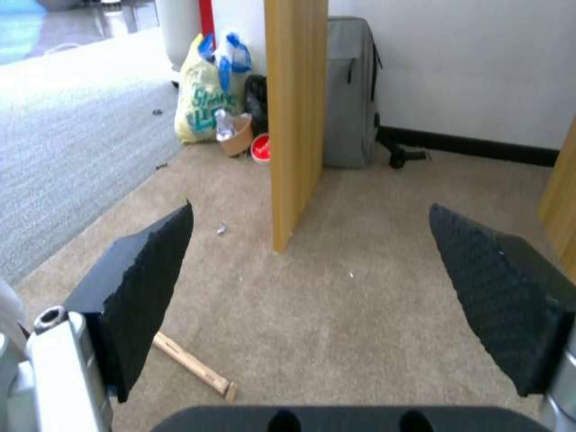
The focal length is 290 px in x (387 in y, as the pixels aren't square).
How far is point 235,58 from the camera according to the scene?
109.0 centimetres

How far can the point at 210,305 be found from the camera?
64.1cm

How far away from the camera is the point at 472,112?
1.046 meters

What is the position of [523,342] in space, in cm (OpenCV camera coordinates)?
(6.4, 2.6, 7.8)

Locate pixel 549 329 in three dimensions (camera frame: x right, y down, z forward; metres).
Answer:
(0.064, 0.021, 0.071)

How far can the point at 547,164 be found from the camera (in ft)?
3.321

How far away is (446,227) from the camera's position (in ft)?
0.355

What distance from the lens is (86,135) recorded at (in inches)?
52.01

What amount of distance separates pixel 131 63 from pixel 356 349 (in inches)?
97.18

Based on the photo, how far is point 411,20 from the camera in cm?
100.8

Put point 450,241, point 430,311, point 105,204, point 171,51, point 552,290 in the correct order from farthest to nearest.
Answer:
point 171,51
point 105,204
point 430,311
point 450,241
point 552,290

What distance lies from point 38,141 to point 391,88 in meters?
1.521

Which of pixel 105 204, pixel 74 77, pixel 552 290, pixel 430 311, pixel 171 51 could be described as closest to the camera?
pixel 552 290

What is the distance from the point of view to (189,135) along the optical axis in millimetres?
1194

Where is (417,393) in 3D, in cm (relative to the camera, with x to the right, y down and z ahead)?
(22.4, 23.2, 49.9)

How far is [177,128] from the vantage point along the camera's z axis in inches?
47.68

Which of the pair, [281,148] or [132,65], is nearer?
[281,148]

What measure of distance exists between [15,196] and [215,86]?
733 mm

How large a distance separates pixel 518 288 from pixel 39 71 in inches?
117.65

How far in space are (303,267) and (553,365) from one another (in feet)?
2.116

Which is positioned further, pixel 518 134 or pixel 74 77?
pixel 74 77

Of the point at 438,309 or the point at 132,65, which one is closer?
the point at 438,309

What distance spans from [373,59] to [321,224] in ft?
1.561
